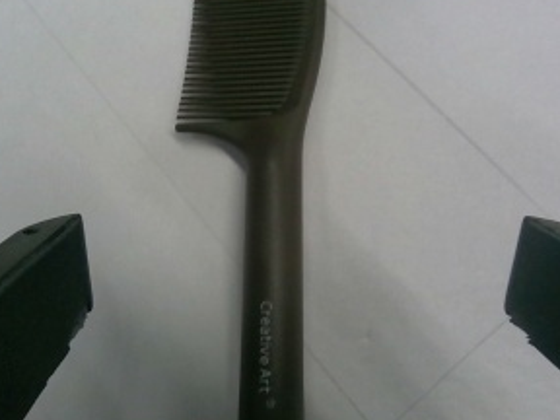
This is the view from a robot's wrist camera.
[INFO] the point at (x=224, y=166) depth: 15.3 centimeters
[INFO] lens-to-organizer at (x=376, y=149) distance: no organizer in this image
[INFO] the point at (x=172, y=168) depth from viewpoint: 15.3 centimeters
